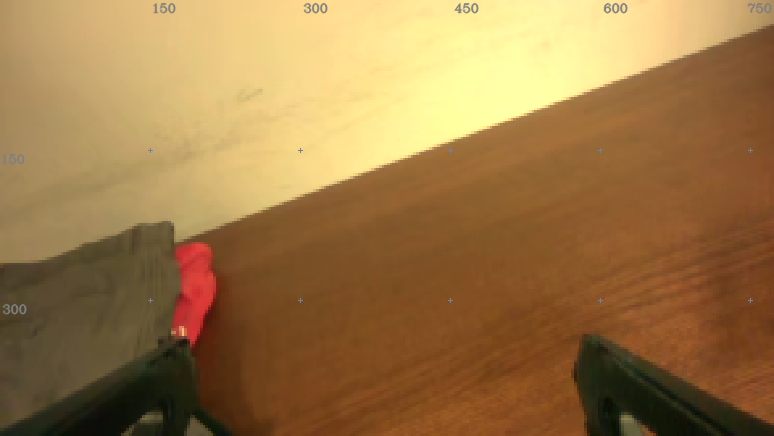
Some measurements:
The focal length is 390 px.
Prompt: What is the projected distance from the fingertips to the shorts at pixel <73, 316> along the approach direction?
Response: 225 mm

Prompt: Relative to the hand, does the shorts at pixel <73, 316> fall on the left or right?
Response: left

